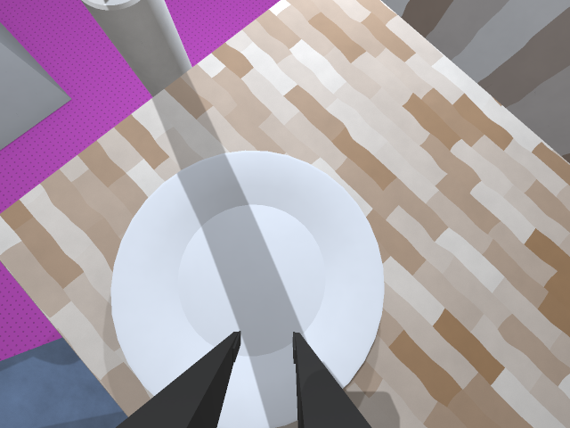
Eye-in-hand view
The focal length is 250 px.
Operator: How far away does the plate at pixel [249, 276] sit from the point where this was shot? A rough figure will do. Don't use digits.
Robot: two hundred forty-nine millimetres
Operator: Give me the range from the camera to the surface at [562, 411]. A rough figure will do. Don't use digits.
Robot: two hundred forty-six millimetres
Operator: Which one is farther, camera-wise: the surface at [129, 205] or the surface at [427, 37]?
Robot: the surface at [427, 37]
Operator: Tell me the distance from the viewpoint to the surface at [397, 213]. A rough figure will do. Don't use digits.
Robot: two hundred seventy-three millimetres
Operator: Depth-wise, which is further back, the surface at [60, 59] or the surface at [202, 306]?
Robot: the surface at [60, 59]
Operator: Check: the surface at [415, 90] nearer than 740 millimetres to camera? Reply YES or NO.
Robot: YES
